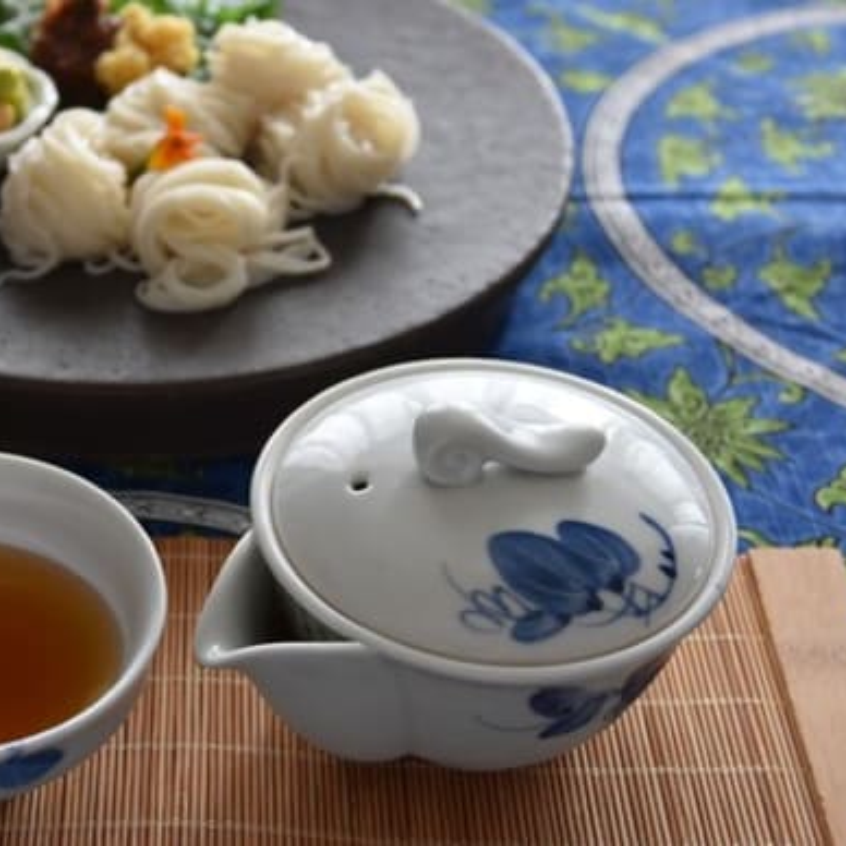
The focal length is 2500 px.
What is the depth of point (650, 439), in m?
0.483
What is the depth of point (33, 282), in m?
0.627
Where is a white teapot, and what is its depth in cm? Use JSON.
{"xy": [465, 561], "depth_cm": 45.6}
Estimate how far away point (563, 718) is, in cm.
46.5
